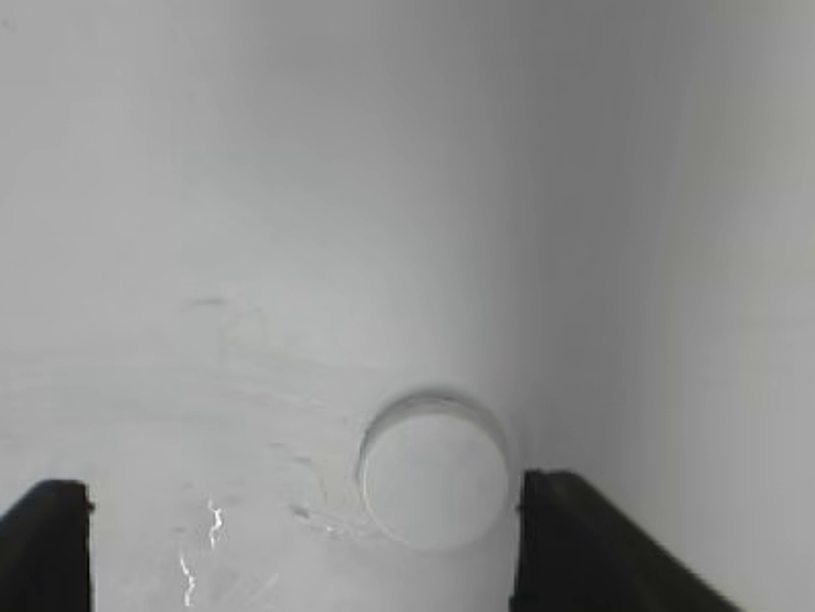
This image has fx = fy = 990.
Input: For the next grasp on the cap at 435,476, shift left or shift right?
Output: right
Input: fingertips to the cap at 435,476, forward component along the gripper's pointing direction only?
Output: 120 millimeters
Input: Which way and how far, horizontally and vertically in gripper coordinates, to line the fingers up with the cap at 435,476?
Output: right: 36 millimeters, down: 65 millimeters
